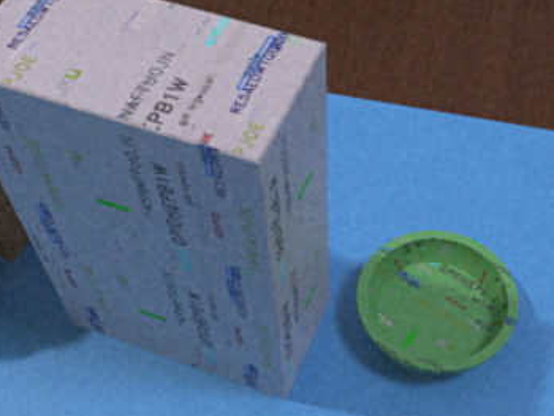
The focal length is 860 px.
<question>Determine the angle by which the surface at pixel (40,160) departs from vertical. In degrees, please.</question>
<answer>0</answer>
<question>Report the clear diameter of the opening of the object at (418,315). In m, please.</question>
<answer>0.066</answer>
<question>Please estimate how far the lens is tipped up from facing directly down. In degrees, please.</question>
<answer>36</answer>
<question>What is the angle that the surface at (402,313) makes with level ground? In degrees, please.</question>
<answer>0</answer>
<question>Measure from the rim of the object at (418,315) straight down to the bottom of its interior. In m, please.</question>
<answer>0.014</answer>
